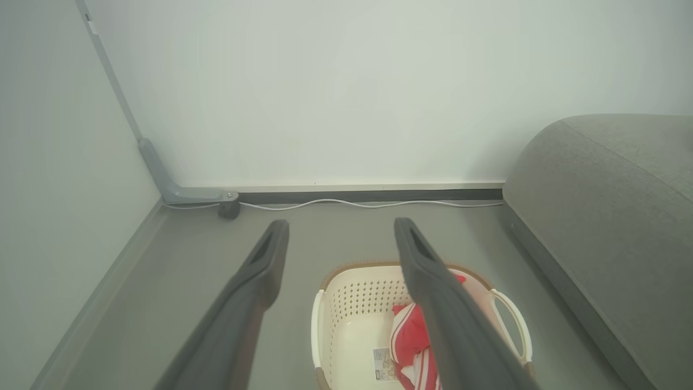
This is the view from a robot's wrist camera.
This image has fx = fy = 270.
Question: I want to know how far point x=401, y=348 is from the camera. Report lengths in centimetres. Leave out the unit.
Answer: 44.0

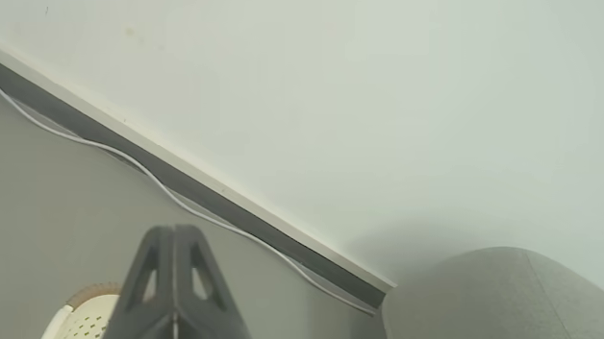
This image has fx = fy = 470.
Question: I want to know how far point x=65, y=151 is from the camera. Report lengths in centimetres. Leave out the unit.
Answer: 69.4

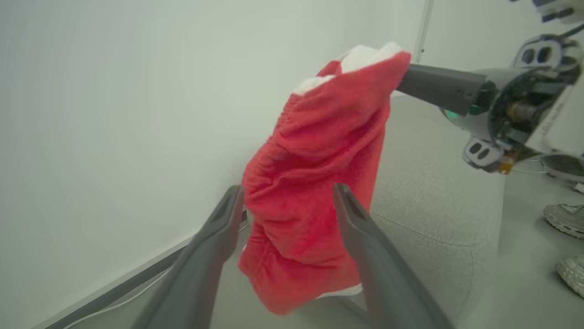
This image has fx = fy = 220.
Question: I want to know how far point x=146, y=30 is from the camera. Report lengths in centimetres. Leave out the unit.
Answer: 42.4

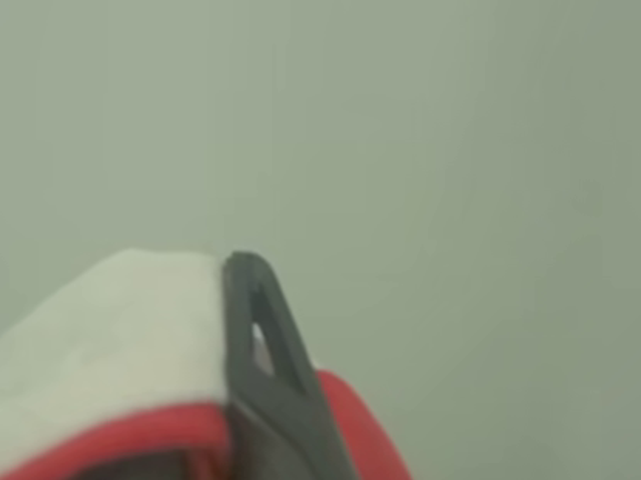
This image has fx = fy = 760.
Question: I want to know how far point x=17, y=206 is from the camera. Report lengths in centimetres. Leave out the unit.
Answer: 45.8

